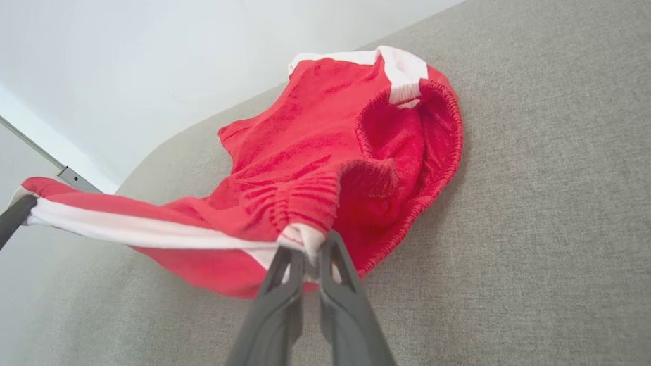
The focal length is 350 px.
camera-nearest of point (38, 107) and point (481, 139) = point (481, 139)
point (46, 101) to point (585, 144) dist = 49.7in
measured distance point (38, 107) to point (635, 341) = 53.7in
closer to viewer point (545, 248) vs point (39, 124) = point (545, 248)
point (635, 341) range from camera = 4.8in
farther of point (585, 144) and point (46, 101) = point (46, 101)
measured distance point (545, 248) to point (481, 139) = 3.3in
